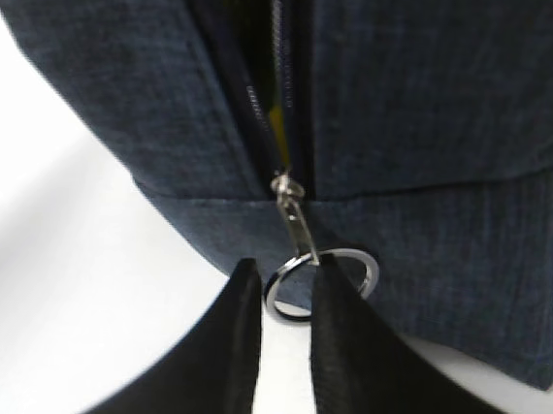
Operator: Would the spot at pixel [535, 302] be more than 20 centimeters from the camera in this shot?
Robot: No
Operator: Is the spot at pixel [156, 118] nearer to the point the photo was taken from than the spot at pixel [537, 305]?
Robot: Yes
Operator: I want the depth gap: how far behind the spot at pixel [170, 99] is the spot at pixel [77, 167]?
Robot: 20.8 centimeters
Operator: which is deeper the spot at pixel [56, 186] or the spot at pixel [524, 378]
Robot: The spot at pixel [56, 186]
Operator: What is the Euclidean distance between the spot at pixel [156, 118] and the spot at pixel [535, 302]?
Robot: 9.9 centimeters
